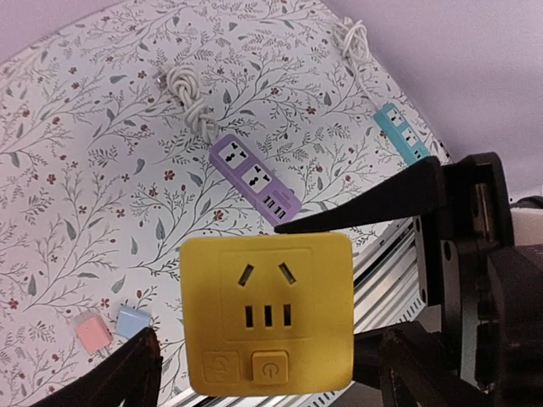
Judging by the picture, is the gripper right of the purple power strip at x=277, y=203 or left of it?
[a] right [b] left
b
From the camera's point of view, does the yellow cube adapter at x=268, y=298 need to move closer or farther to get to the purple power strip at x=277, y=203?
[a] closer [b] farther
b
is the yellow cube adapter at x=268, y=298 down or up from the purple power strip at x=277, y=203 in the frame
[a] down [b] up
a
